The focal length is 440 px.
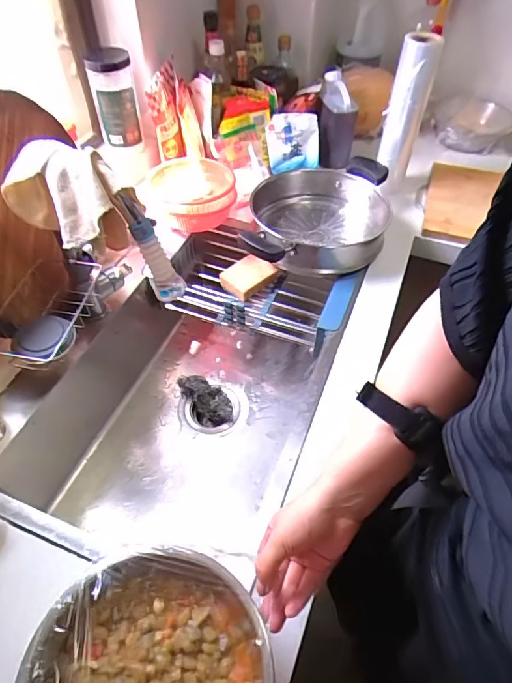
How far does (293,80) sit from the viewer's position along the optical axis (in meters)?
1.06

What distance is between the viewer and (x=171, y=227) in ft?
2.89

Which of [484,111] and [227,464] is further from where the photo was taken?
[484,111]

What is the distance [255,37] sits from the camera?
1.04 m

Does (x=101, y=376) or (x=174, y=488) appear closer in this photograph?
(x=174, y=488)

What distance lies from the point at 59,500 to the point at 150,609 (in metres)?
0.34

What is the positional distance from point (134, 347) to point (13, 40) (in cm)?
64.6

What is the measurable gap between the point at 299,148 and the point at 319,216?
0.571 feet

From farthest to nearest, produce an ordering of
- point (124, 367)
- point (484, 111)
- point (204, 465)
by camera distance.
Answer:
point (484, 111) > point (124, 367) > point (204, 465)

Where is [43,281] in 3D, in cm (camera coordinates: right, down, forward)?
(-32.3, -9.1, 67.5)

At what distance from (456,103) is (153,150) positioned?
777mm

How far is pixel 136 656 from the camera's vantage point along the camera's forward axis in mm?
426

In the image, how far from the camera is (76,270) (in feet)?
2.27

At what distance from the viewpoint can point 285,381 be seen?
0.90 metres

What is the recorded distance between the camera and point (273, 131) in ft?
3.21

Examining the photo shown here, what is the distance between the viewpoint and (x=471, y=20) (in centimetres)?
102.0

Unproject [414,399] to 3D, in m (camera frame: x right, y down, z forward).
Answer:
(0.136, 0.050, 0.381)

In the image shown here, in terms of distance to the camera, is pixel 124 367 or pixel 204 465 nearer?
pixel 204 465

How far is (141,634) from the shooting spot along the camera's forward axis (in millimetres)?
445

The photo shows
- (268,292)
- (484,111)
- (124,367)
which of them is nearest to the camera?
(268,292)

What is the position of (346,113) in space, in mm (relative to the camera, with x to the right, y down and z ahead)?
(198, -498, 967)

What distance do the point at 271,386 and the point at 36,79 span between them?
0.79m

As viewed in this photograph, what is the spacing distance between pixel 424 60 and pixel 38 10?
0.69m
